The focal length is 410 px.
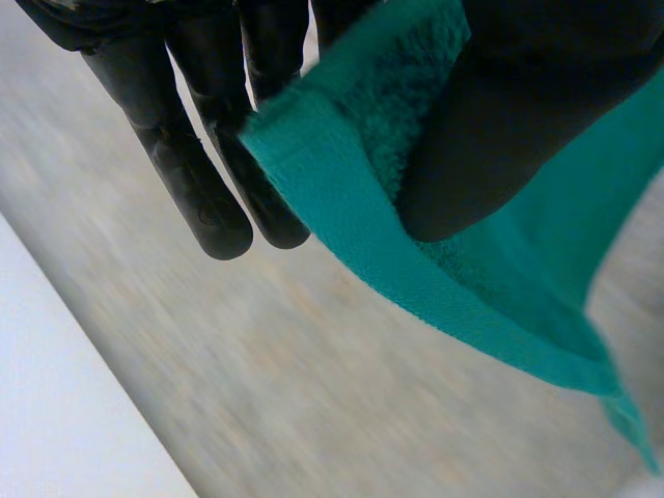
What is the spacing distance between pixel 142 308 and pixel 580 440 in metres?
0.60

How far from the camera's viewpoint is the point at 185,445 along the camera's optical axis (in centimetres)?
54.2

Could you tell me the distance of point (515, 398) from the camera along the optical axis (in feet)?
1.66

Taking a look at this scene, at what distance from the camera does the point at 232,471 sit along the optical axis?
527 millimetres

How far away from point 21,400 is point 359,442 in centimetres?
45.9

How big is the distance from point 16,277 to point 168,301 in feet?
0.79

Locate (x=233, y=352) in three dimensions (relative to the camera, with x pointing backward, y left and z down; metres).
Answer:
(-0.561, 0.136, 0.138)

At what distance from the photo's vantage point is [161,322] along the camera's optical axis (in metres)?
0.58

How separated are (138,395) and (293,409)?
0.22 m

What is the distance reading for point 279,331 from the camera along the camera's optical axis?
56.0 centimetres

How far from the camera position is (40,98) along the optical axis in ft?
2.22

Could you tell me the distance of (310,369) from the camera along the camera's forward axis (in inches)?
21.37

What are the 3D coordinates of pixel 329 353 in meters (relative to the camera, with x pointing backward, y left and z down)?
(-0.545, 0.005, 0.135)

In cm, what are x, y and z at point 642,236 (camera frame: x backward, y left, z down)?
(-53.1, -40.7, -2.2)

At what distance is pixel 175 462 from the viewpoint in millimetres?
539

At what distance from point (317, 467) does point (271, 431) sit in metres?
0.07

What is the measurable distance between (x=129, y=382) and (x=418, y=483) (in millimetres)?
412

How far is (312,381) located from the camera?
539mm
